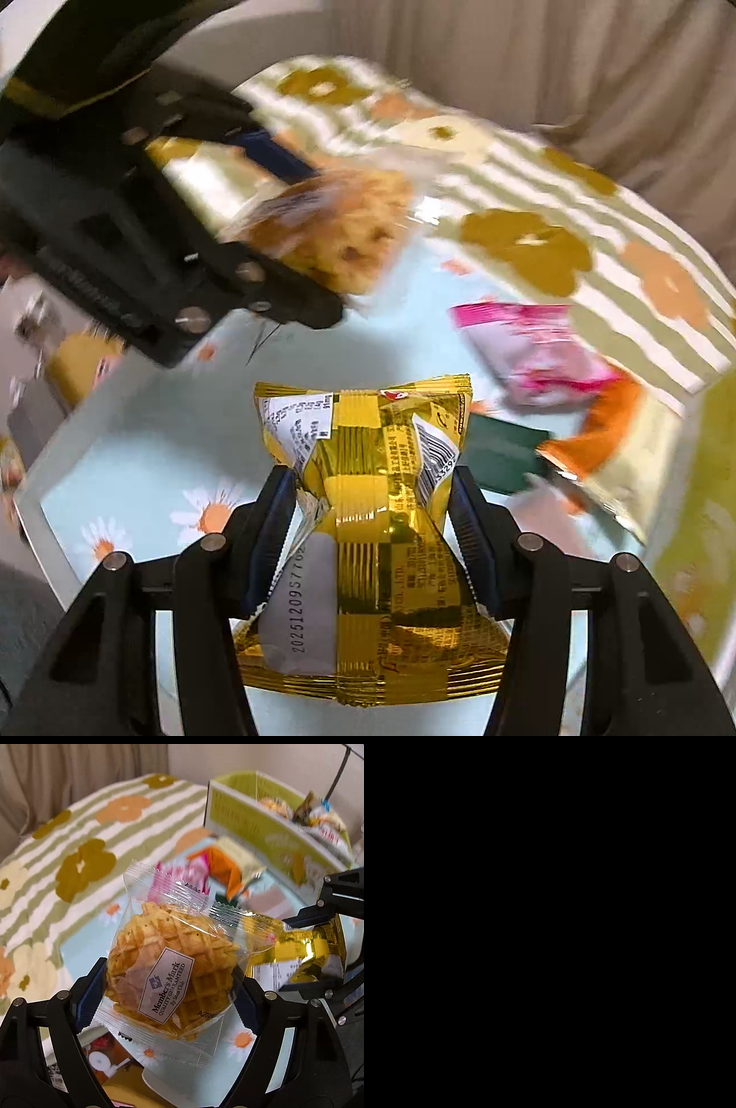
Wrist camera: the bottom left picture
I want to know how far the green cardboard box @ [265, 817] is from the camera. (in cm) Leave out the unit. 21.2
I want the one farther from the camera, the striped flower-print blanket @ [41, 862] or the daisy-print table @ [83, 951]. striped flower-print blanket
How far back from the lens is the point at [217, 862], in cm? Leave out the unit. 26.0
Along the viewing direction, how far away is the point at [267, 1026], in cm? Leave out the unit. 5.6
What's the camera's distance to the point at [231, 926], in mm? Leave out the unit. 116
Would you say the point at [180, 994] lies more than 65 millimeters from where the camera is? Yep.
